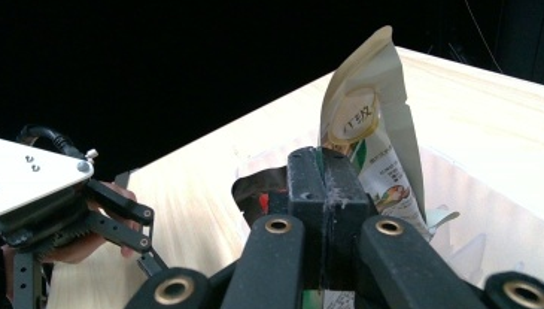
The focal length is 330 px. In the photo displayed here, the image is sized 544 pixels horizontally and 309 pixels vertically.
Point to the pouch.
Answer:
(373, 120)

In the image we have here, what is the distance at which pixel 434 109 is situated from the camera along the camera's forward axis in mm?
400

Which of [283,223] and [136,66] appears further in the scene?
[136,66]

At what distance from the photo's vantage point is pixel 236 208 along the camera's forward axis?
14.60 inches

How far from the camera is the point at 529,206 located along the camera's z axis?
0.560 ft

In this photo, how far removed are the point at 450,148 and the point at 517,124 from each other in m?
0.078

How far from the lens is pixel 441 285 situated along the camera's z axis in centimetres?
5.2

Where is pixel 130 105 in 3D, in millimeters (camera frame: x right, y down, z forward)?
(-434, -151, 1005)

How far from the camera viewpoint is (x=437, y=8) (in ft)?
3.991

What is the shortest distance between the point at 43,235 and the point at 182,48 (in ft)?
2.822

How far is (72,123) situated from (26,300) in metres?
0.901

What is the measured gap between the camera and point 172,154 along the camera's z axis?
508 mm

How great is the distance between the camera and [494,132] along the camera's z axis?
342mm

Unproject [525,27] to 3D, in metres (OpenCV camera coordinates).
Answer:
(0.871, -0.436, 1.068)

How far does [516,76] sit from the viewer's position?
1.175 meters

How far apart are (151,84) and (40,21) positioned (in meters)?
0.300

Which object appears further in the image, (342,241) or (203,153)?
(203,153)

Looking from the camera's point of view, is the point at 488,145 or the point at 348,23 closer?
the point at 488,145
